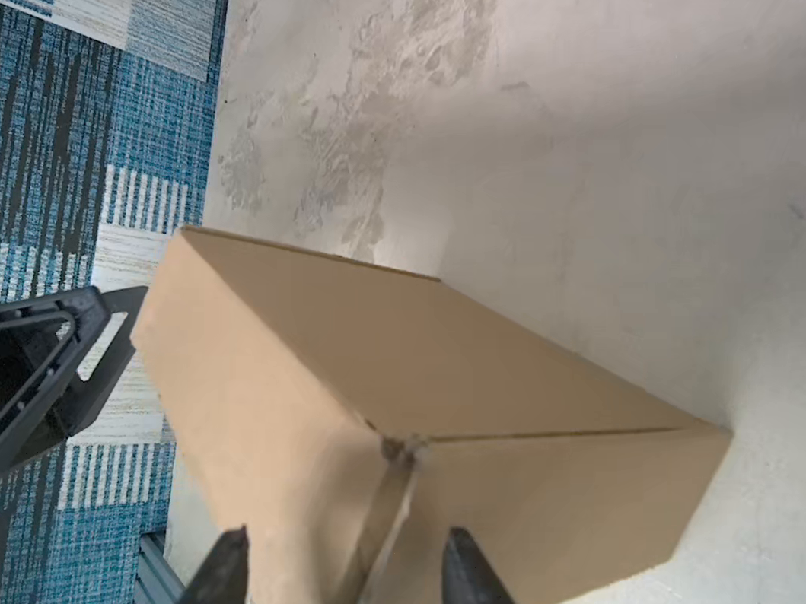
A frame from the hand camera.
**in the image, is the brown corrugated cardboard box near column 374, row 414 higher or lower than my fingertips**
higher

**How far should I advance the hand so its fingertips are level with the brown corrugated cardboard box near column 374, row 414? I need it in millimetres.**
17 mm

